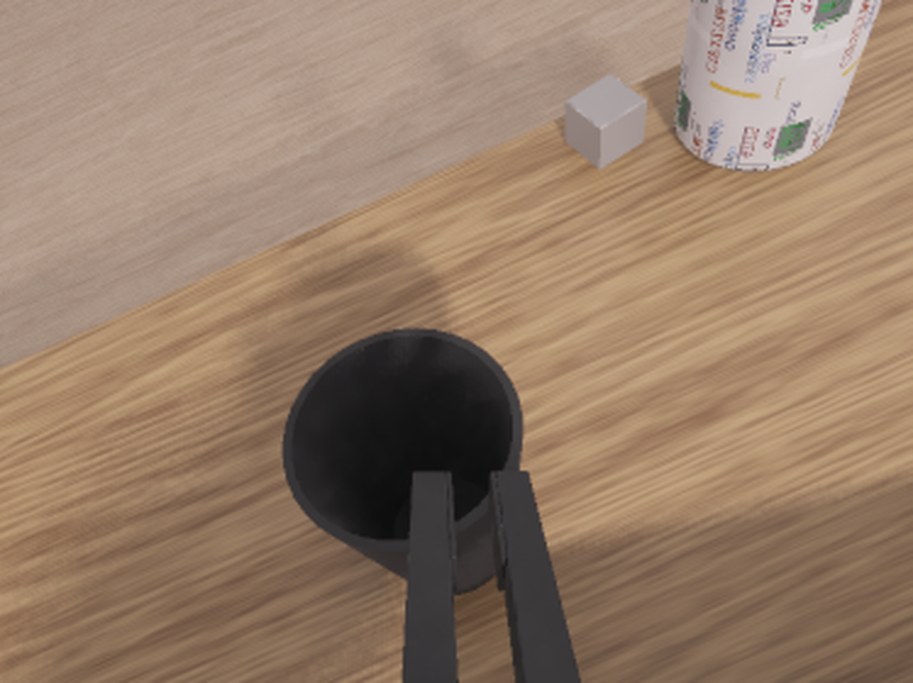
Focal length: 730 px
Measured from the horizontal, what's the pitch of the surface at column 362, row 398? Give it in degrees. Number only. 83
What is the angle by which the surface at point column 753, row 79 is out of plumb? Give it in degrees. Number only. 0
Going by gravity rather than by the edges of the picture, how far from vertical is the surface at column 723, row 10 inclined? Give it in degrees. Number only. 0
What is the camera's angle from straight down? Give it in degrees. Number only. 34
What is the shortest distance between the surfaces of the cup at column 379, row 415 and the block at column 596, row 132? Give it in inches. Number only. 7.0
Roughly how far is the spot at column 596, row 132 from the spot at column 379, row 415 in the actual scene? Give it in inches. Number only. 7.7
